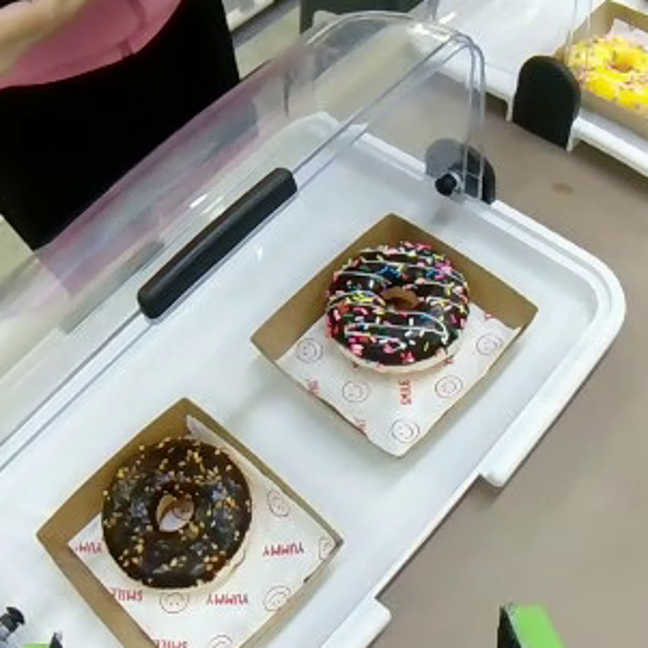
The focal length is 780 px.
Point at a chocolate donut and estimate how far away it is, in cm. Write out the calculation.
Position in the image: (179, 472)
Edge pixels: (176, 438), (176, 588)
Size in pixels = 588 - 438 = 150 px
Real size ≈ 9.3 cm
Distance from the camera = focal length * real size / size in pixels = 780 * 9.3 / 150 = 48.4 cm
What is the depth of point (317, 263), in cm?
55.2
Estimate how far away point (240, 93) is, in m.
0.41
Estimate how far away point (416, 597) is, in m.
0.45
